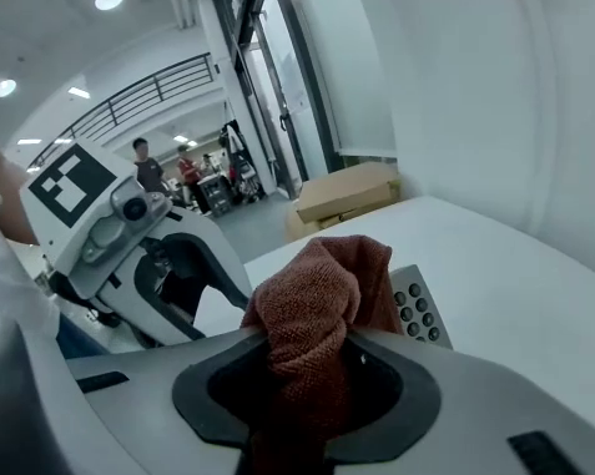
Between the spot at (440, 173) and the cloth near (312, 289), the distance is 0.47 m.
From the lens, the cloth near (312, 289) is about 0.09 m away.
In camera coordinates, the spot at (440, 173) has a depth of 0.37 m.
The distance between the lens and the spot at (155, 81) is 2.93 m.
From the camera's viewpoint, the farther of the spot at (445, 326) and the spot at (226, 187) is the spot at (226, 187).
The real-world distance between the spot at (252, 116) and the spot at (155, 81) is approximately 2.75 m.
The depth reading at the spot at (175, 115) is 3.44 m.
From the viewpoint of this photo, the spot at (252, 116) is 3.10 m away.
